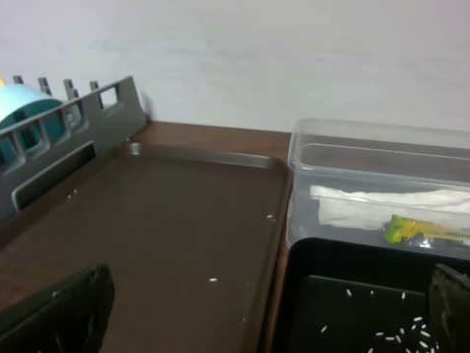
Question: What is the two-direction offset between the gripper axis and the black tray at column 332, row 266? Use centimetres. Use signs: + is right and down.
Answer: +6.3, +13.5

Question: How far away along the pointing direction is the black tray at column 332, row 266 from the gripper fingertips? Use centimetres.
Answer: 17.1

